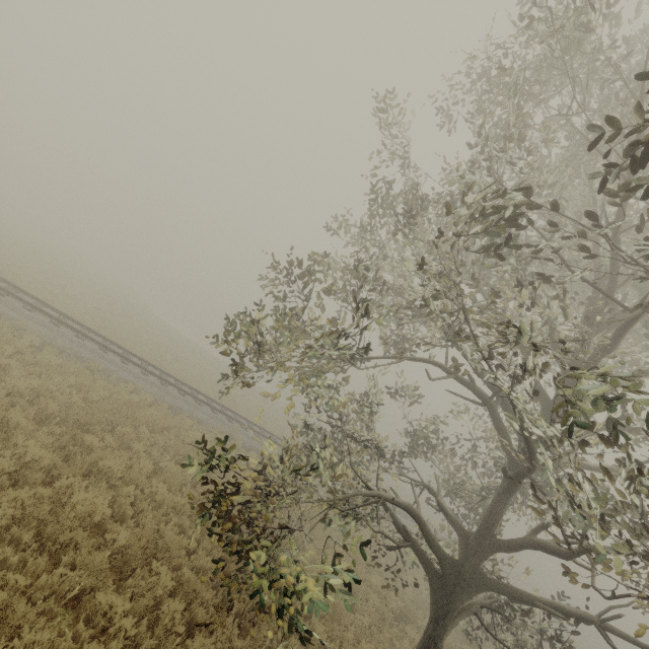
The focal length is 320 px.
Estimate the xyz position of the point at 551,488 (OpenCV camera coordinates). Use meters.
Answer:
(3.11, 2.25, 4.46)

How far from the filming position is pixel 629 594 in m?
4.69

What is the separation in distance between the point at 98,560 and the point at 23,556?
1075 mm

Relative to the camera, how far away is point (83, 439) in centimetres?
888

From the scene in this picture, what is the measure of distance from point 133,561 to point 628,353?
52.2ft

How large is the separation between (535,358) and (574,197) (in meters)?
6.73

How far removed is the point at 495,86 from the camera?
754cm

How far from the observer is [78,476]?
23.7 feet

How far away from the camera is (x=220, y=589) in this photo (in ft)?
24.2

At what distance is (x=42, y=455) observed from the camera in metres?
6.84

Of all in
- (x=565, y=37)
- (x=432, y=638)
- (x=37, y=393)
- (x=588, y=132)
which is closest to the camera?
(x=565, y=37)

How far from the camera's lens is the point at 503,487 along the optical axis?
7.58m

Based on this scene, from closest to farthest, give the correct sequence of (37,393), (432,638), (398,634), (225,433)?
(432,638) < (37,393) < (398,634) < (225,433)

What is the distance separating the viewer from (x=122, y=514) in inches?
299

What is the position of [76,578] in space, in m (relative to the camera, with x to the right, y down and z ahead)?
(-3.98, 4.07, 5.20)

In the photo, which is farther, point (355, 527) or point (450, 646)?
point (450, 646)

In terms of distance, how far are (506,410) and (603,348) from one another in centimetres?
245

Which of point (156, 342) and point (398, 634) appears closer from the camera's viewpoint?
point (398, 634)

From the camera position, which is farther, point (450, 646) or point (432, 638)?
point (450, 646)

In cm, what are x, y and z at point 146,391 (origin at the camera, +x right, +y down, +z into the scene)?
(-826, 313, 1506)
